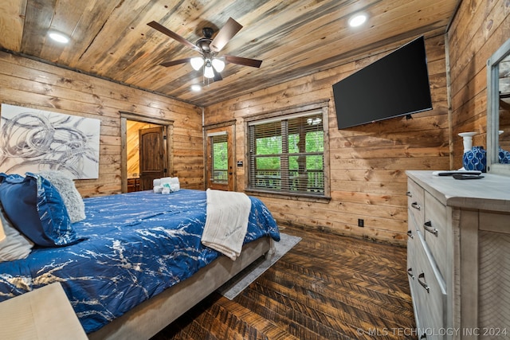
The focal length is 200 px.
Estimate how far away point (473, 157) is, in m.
1.40
